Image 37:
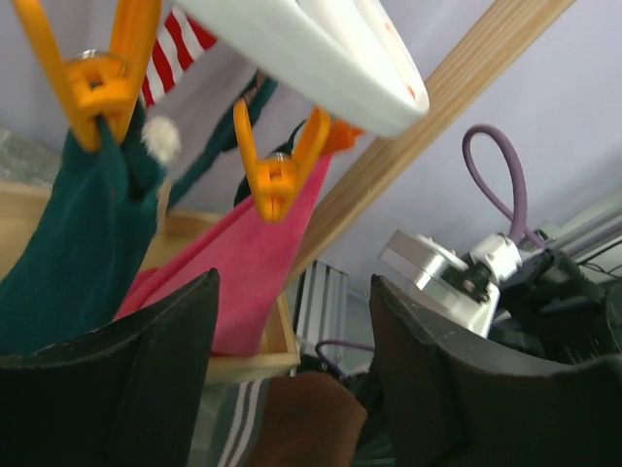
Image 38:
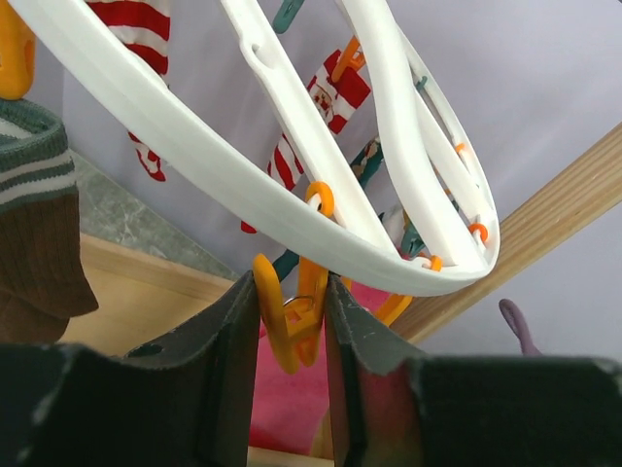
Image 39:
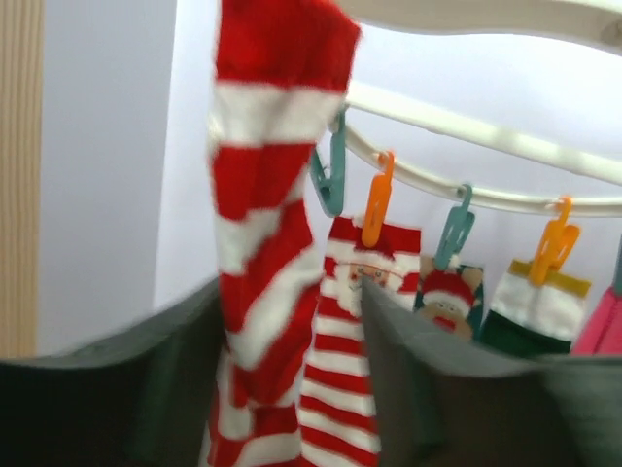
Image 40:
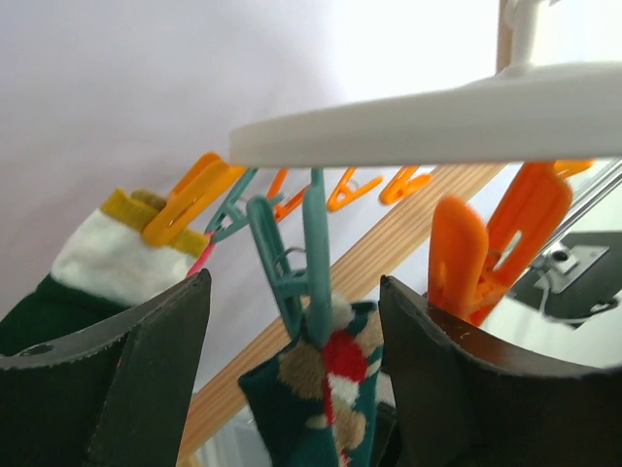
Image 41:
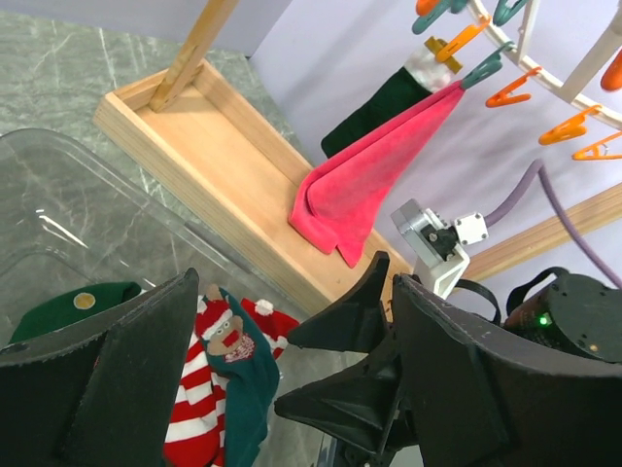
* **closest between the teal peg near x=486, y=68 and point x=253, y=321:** point x=253, y=321
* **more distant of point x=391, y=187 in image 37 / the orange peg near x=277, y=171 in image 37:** point x=391, y=187 in image 37
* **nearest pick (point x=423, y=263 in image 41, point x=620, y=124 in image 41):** point x=423, y=263 in image 41
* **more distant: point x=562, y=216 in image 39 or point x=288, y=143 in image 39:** point x=562, y=216 in image 39
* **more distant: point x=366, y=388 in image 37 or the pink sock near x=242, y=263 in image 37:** the pink sock near x=242, y=263 in image 37
